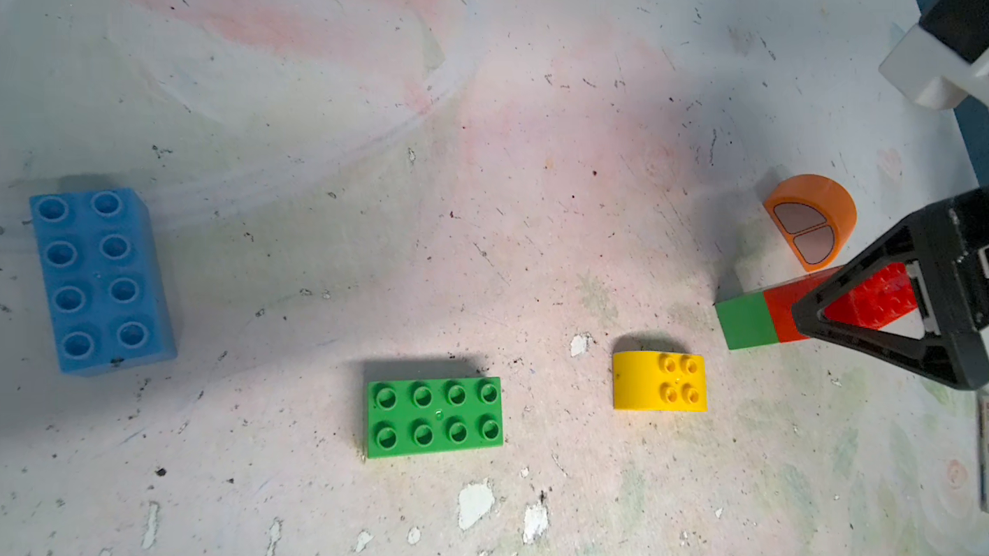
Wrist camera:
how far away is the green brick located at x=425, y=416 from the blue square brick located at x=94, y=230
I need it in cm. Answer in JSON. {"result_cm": 14.4}
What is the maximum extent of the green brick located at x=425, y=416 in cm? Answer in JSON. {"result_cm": 6.2}
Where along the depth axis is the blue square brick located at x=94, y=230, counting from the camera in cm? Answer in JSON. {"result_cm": 17.8}
